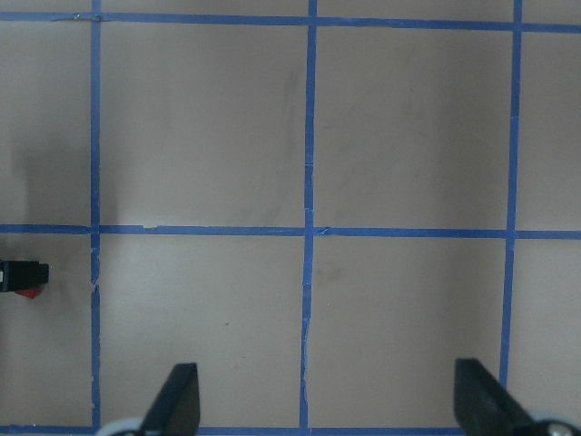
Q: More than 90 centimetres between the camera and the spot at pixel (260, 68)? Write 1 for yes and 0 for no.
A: 0
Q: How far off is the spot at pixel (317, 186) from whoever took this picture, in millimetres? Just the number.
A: 481
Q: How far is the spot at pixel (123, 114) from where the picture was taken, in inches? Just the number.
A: 18.6
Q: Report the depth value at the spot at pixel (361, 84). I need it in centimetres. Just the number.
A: 47.6
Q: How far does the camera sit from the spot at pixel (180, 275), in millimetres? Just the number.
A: 483
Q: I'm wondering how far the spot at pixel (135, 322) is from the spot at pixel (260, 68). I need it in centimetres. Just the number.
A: 32.3
